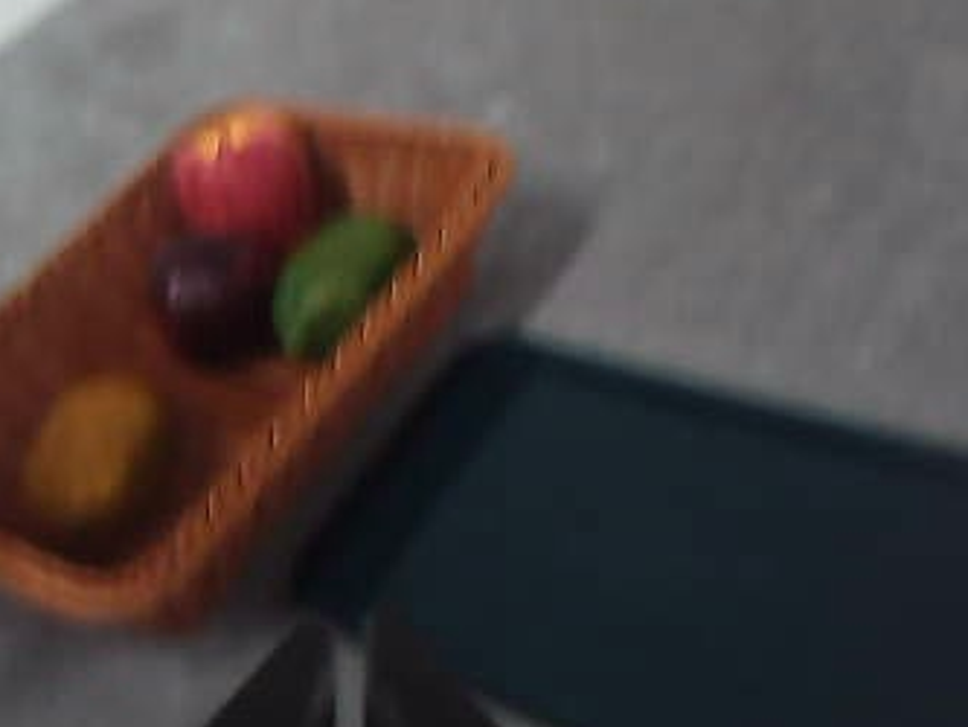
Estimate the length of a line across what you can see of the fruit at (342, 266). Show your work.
Physical size ≈ 6.9 cm
Endpoints: (280, 337), (384, 220)
Size in pixels = √((384 − 280)² + (337 − 220)²) = 157 px
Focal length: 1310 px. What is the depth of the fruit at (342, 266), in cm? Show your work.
Distance = focal length × physical size ÷ size in pixels = 1310 × 6.9 ÷ 157 = 57.6 cm
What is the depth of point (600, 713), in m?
0.436
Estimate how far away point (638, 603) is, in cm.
46.4
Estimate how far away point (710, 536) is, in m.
0.476
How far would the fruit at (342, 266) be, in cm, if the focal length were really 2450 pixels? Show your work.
Distance = focal length × physical size ÷ size in pixels = 2450 × 6.9 ÷ 157 = 107.7 cm
